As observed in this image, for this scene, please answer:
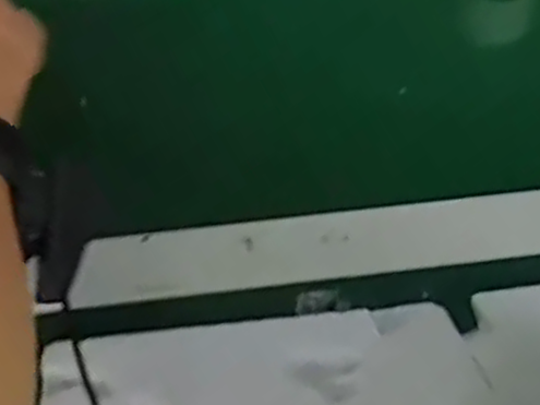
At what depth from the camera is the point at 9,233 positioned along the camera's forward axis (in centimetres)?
35.2

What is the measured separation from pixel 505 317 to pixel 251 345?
0.436 feet

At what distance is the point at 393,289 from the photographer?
0.433 meters

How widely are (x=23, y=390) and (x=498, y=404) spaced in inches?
8.73

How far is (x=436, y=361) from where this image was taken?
0.397m

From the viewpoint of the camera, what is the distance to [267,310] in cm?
43.1

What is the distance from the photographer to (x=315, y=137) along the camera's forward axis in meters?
0.577

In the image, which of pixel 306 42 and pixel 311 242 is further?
pixel 306 42

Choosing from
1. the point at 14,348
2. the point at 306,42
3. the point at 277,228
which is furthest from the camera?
the point at 306,42

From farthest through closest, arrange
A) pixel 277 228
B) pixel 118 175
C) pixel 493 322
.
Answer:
pixel 118 175, pixel 277 228, pixel 493 322

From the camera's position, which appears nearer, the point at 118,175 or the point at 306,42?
the point at 306,42

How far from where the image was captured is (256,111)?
59.6 centimetres

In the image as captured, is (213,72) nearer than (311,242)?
No

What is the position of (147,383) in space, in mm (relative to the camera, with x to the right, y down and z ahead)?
(-60, 90, 401)

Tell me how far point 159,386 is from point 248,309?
0.063 meters

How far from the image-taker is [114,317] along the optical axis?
430 mm

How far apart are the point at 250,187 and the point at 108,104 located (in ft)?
0.423

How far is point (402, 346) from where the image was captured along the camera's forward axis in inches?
15.80

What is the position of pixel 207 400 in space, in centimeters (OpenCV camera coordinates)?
(-3.0, 9.8, 39.7)

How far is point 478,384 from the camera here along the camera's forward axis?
1.281ft

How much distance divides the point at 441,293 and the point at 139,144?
296 millimetres

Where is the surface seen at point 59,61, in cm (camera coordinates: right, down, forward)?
(-16.0, -10.8, 63.0)

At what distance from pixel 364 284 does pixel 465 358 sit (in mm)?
70
